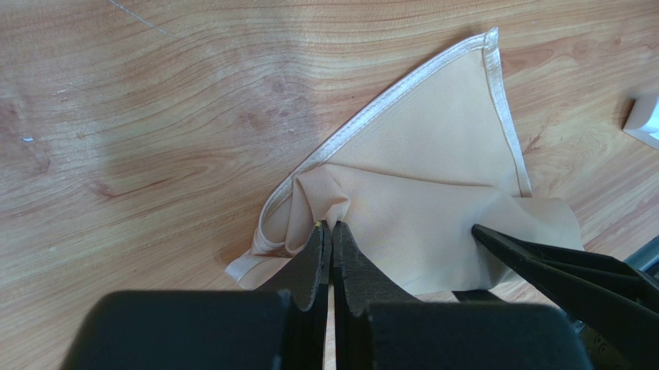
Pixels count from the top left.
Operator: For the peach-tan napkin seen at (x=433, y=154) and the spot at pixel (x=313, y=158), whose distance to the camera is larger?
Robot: The peach-tan napkin seen at (x=433, y=154)
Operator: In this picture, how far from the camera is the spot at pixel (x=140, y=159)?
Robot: Around 12.6 centimeters
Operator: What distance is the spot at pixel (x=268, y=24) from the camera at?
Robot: Around 13.3 centimeters
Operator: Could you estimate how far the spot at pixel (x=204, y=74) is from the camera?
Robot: Around 12.7 centimeters
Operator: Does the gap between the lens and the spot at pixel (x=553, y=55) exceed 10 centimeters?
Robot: Yes
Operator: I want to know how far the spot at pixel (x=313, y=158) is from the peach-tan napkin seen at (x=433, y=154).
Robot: Around 7.7 centimeters
